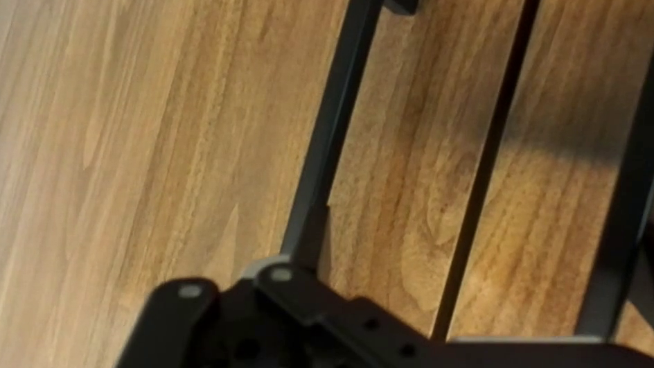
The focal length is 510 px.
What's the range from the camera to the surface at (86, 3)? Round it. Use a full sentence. The depth of the surface at (86, 3) is 14 inches.
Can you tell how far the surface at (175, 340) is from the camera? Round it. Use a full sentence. The distance between the lens and the surface at (175, 340) is 4 inches.
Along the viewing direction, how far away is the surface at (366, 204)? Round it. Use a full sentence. Seen from the camera, the surface at (366, 204) lies at a depth of 8 inches.
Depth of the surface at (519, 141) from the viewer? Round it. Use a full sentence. Along the camera's viewing axis, the surface at (519, 141) is 7 inches out.
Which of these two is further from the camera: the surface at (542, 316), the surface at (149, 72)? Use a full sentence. Comparing the surface at (542, 316) with the surface at (149, 72), the object at greater depth is the surface at (149, 72).
